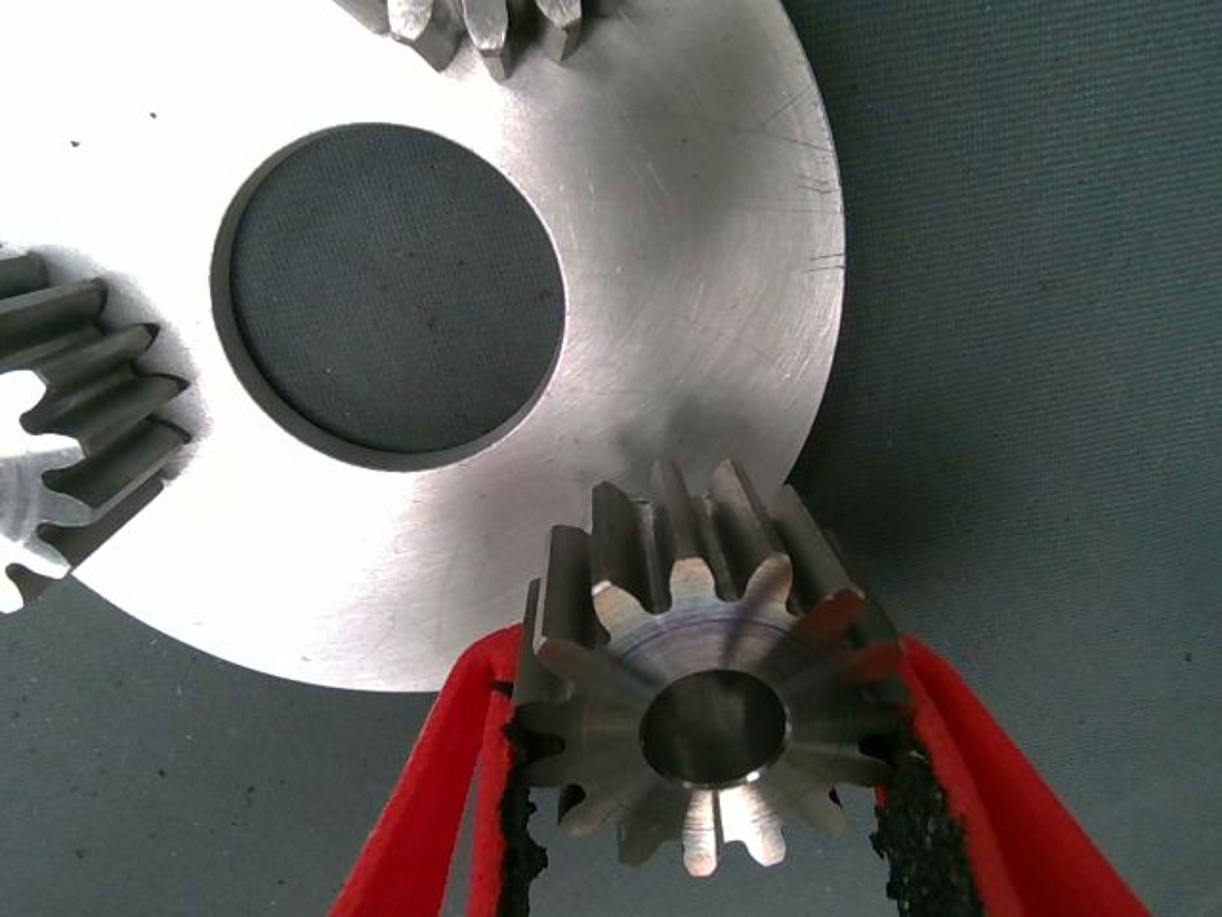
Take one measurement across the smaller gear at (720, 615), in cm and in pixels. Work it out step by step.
Actual span ≈ 4.7 cm
Opposite edges: (685, 861), (742, 470)
Span in pixels = √((742 − 685)² + (861 − 470)²) = 395 px
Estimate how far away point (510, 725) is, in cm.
7.8
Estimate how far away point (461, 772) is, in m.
0.07
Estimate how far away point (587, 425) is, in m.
0.12
